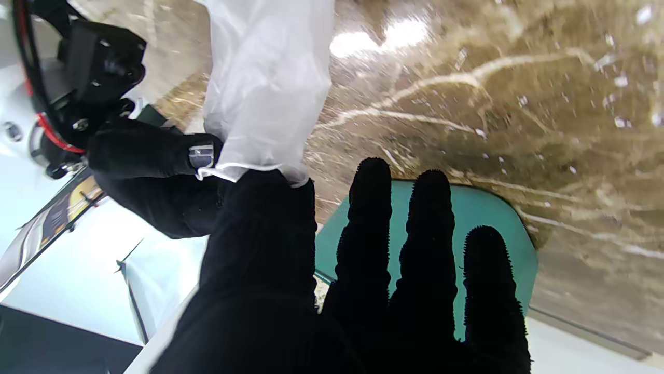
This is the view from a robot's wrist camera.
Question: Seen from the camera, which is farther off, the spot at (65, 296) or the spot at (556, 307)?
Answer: the spot at (65, 296)

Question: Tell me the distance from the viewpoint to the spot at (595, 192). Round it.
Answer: approx. 8 inches

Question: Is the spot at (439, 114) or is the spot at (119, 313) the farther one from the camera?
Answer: the spot at (119, 313)

